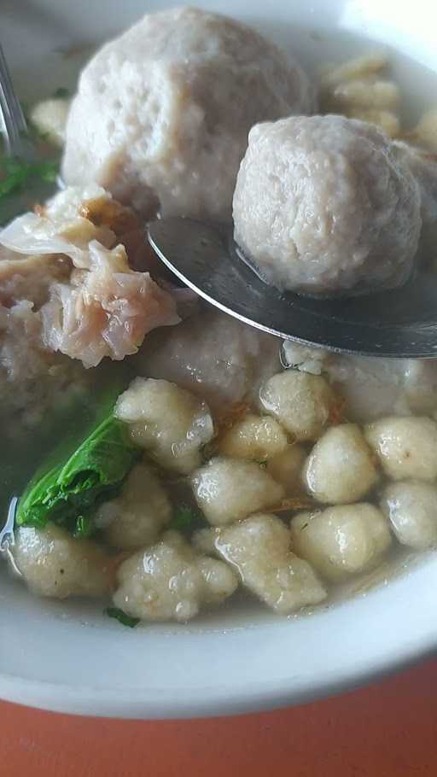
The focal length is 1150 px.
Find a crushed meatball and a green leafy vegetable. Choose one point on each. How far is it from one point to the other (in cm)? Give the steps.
Crushed meatball: pixel (104, 309), depth: about 26.0 cm
Green leafy vegetable: pixel (80, 481), depth: about 24.7 cm
Difference across the image: about 3.8 cm
Depth difference = 26.0 - 24.7 = 1.3 cm
Straight-line distance = sqrt(difference across the image^2 + depth difference^2) = sqrt(3.8^2 + 1.3^2) = 4.0 cm
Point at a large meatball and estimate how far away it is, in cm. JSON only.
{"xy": [177, 110], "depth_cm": 27.1}
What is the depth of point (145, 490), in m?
0.252
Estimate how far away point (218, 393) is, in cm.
26.5
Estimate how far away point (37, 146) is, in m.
0.334
